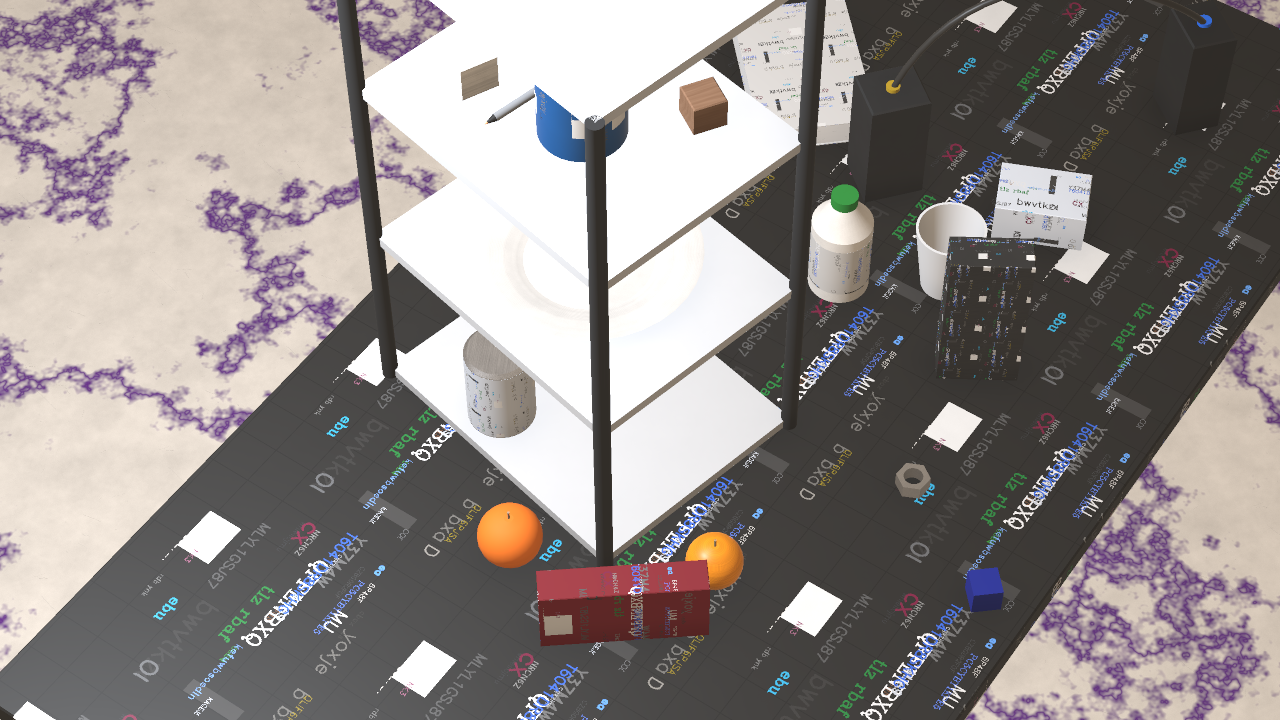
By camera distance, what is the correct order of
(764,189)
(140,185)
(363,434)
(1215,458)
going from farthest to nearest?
(140,185), (1215,458), (764,189), (363,434)

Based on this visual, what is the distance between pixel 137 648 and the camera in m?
2.839

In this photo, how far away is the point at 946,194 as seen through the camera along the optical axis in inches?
126.59

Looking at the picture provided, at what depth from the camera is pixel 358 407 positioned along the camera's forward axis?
119.20 inches

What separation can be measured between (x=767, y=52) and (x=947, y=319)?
1.651 ft

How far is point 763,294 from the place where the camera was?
2823mm

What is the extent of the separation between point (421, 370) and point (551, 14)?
2.271 feet

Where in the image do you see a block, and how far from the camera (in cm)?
(703, 105), 263.5 cm

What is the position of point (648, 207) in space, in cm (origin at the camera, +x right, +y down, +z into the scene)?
(0.8, -14.3, 260.3)

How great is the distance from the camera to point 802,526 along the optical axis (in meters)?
2.929

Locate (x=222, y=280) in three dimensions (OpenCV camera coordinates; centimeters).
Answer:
(-61.5, -11.7, 409.9)

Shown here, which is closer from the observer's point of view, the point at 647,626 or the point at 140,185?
the point at 647,626

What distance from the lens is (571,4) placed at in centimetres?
245.7

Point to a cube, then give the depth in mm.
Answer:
[984,589], 2842 mm

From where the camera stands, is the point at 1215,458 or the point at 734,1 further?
the point at 1215,458

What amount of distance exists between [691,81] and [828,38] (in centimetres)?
65.7

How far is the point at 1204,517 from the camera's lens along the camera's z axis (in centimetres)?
383.2

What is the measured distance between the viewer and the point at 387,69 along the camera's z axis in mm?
2714

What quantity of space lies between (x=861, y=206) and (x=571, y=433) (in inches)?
15.95
